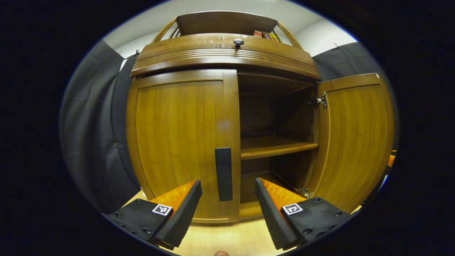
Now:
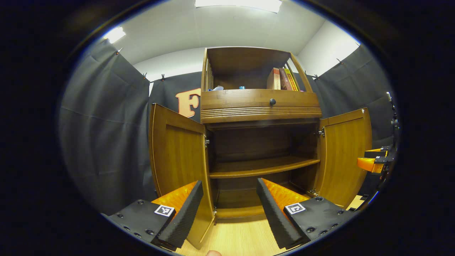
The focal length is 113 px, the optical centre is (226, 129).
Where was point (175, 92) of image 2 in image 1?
hidden
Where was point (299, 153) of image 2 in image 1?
[284, 133]
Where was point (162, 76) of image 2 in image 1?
[137, 51]
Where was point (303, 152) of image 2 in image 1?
[291, 132]
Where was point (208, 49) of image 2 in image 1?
[180, 15]
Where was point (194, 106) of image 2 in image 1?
hidden
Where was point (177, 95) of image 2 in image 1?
hidden
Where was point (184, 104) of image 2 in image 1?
hidden
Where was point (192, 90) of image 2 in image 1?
hidden
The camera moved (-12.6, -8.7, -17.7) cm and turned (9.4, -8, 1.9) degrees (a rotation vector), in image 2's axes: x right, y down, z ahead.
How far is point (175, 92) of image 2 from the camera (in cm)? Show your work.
Same point in image 1: hidden, so can't triangulate
Estimated depth ≈ 103.9 cm
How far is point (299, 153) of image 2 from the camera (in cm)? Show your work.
Same point in image 1: (284, 133)
Lens distortion: too large to triangulate
Estimated depth ≈ 61.3 cm
